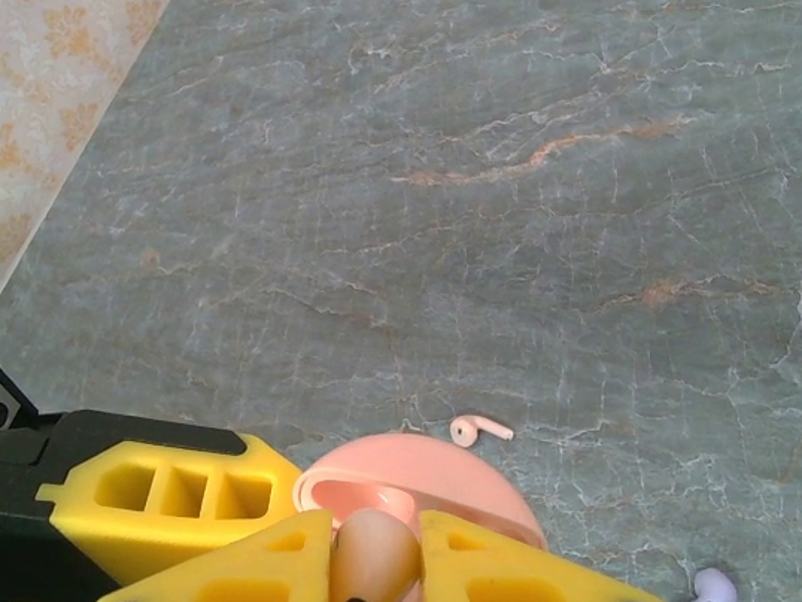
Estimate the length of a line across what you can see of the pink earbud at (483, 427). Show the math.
True size: about 2.8 cm
Edges: (450, 434), (503, 424)
Size in the image = sqrt((503 - 450)^2 + (434 - 424)^2) = 54 px
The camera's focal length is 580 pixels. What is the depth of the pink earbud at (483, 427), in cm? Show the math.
Distance from the camera = focal length * true size / size in the image = 580 * 2.8 / 54 = 30.1 cm
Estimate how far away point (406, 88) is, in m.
0.421
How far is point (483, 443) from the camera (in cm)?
31.2
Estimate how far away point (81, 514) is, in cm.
10.9
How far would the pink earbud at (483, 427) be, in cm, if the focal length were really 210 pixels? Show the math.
Distance from the camera = focal length * true size / size in the image = 210 * 2.8 / 54 = 10.9 cm
